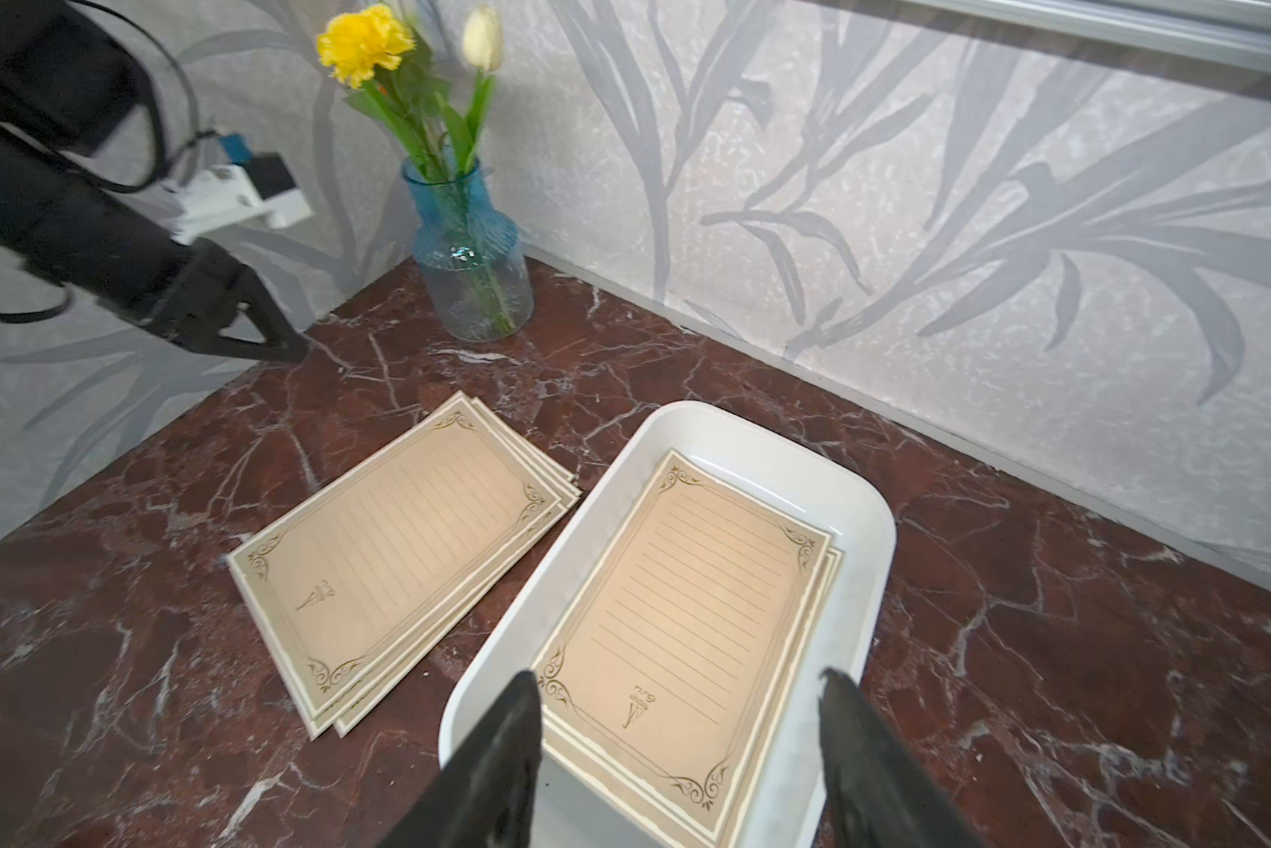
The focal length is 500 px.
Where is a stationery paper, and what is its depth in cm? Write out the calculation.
Position in the image: (666, 664)
Edges: (577, 596), (781, 706)
Size in the image = √((781 − 577)² + (706 − 596)²) = 232 px
True size ≈ 19.5 cm
Distance = focal length × true size / size in the image = 500 × 19.5 / 232 = 42.0 cm
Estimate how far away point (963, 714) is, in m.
0.418
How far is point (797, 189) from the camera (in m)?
0.527
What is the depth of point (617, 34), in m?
0.517
